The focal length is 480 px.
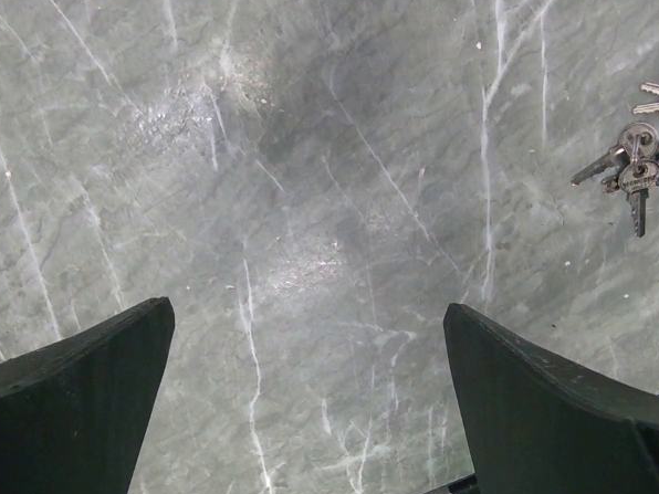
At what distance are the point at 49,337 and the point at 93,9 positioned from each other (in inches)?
6.67

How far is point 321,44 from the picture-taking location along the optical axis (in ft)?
0.705

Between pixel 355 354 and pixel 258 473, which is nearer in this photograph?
pixel 355 354

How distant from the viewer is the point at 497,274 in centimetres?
26.1

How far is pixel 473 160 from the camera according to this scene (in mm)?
238

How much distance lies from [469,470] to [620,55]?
257 mm

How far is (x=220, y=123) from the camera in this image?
0.224m

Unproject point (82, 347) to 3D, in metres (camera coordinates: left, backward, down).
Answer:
(0.052, -0.099, 0.021)

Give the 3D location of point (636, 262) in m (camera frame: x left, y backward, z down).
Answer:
(-0.171, -0.264, 0.009)

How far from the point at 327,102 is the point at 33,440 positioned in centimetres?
18.3

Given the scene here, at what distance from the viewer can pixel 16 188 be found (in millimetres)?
229

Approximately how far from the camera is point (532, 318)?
273 mm

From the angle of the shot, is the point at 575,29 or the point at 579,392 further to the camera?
the point at 575,29

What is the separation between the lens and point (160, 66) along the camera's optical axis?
21.4 centimetres

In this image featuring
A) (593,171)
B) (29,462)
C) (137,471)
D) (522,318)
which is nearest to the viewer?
(29,462)

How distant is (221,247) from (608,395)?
198 millimetres

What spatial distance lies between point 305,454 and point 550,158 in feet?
0.735

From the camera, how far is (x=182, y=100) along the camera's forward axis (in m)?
0.220

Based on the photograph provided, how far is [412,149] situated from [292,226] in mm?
71

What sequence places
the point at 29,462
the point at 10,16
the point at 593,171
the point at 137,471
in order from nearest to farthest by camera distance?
the point at 29,462 → the point at 10,16 → the point at 593,171 → the point at 137,471

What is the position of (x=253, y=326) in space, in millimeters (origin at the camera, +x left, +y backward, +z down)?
(42, -264, 44)

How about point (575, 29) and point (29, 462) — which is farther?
point (575, 29)

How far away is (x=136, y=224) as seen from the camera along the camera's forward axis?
0.239 m
